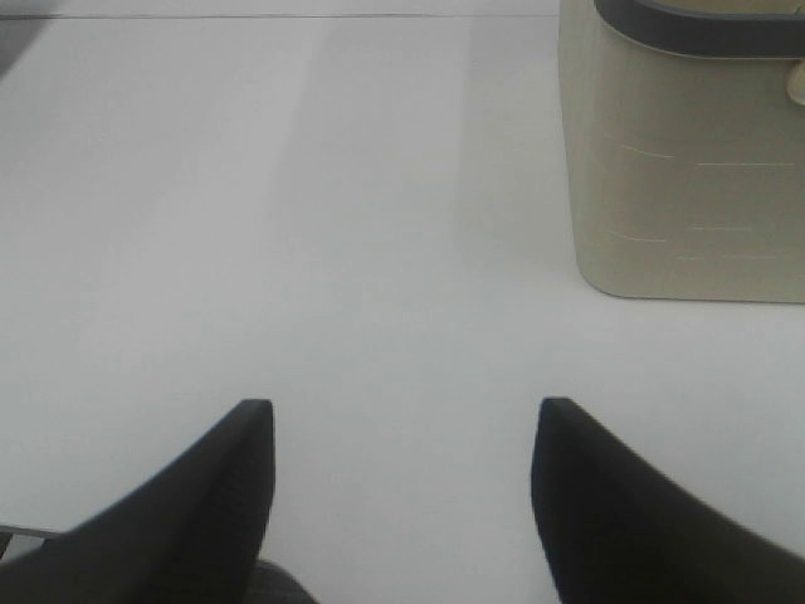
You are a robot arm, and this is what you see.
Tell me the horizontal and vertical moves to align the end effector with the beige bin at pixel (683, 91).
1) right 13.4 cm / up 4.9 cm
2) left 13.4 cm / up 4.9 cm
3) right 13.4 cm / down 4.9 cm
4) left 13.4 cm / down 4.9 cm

1

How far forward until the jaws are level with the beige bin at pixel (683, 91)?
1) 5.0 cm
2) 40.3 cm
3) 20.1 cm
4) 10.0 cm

3

